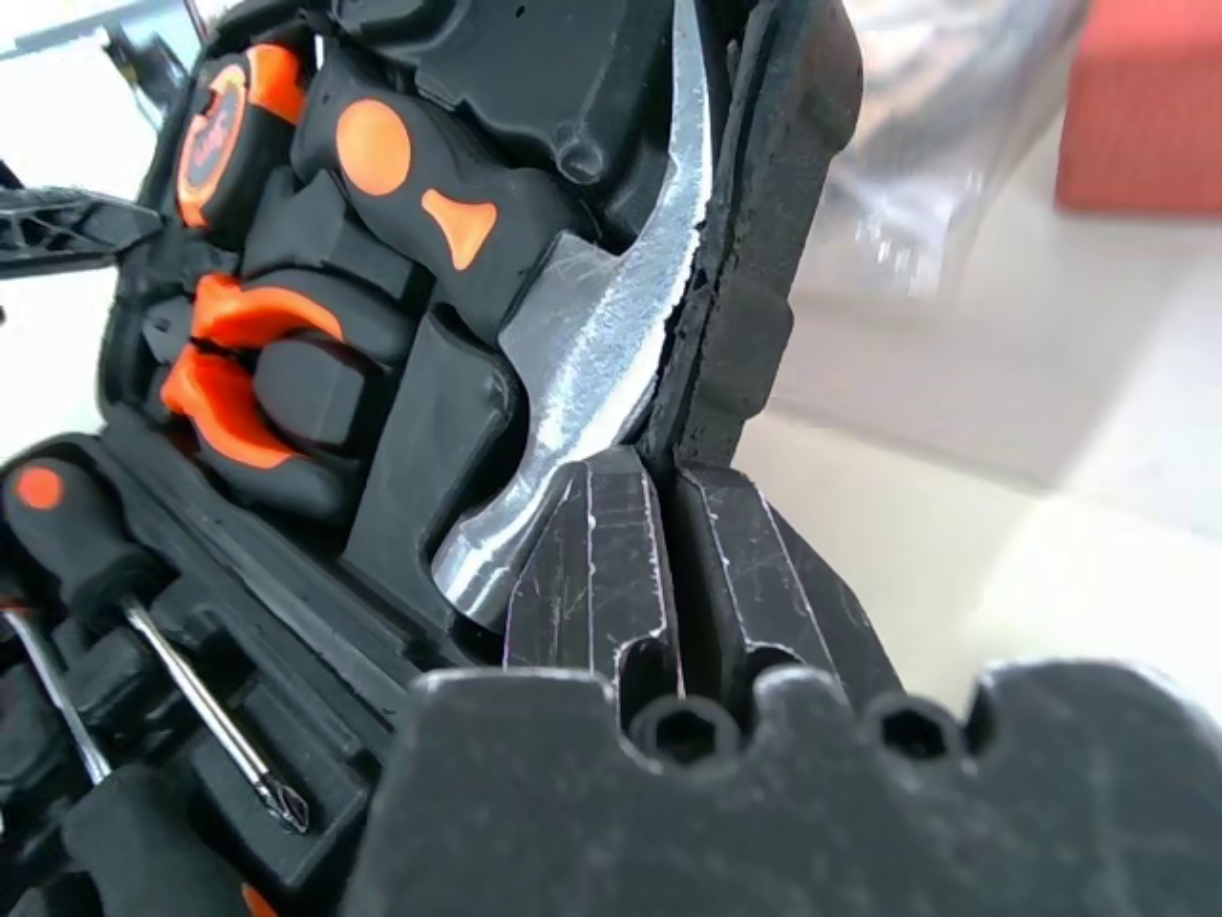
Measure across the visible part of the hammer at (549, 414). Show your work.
Real span ~ 8.3 cm
Opposite edges: (451, 602), (709, 111)
Span in the image = sqrt((709 - 451)**2 + (602 - 111)**2) = 555 px
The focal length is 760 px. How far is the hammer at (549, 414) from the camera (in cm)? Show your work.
Depth = focal length * real span / span in the image = 760 * 8.3 / 555 = 11.4 cm
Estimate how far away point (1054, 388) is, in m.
0.185
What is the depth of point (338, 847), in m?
0.134
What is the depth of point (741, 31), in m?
0.107
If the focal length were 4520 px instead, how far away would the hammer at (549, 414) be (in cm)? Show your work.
Depth = focal length * real span / span in the image = 4520 * 8.3 / 555 = 67.6 cm
